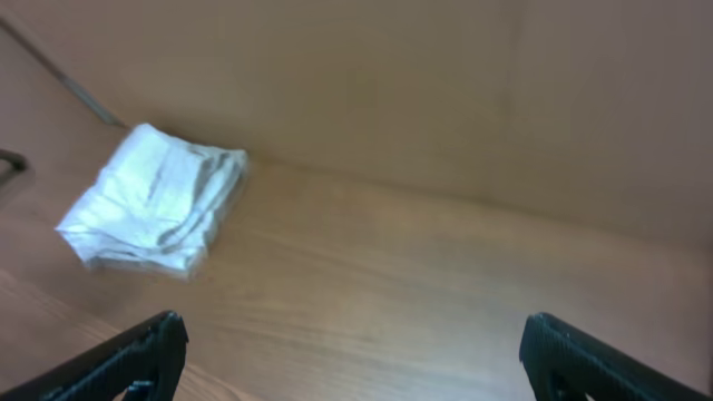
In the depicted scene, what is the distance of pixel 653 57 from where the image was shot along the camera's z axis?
31.7 cm

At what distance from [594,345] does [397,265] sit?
46.2 centimetres

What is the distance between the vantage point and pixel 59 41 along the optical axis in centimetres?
65.2

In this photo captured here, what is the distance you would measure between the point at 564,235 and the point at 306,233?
0.385 meters

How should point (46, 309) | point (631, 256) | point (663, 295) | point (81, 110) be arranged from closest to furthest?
point (663, 295)
point (631, 256)
point (46, 309)
point (81, 110)

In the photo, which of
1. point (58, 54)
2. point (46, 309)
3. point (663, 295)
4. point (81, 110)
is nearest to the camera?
point (663, 295)

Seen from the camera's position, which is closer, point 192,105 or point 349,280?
point 349,280

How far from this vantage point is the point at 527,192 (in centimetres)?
50.9

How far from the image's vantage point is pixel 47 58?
28.41 inches

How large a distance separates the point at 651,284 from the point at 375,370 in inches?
14.38

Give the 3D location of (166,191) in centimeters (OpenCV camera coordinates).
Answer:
(-34.1, -1.5, 65.8)

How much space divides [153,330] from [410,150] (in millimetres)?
478

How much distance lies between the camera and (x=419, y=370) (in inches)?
17.20

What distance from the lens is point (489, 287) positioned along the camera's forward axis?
485mm

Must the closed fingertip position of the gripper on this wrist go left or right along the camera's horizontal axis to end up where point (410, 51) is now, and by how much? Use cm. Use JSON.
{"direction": "right", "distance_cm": 6.4}

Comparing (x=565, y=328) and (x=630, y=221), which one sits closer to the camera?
(x=565, y=328)

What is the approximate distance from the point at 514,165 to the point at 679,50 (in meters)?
0.201

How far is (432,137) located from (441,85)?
8.9 centimetres

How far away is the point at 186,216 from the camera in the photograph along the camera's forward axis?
0.618 metres

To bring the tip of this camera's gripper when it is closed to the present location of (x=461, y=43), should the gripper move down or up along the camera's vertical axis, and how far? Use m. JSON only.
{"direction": "up", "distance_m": 0.194}

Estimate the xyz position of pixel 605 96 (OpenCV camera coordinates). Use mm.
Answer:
(253, -103, 359)

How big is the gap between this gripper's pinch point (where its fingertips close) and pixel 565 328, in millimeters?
50

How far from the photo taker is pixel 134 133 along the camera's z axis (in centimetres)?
72.0

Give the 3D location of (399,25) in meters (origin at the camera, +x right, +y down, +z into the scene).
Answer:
(0.048, -0.182, 0.377)

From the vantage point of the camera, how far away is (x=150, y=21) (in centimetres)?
50.9

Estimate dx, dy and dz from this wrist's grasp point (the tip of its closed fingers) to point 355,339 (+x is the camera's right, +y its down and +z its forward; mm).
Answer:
(4, 149, 378)

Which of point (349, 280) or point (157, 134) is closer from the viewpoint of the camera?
point (349, 280)
